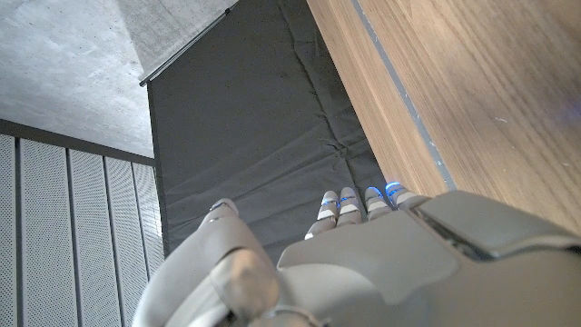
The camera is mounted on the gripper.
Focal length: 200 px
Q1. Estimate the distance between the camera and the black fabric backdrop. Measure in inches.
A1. Roughly 30 in

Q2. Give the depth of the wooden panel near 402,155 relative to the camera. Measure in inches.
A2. Roughly 13 in

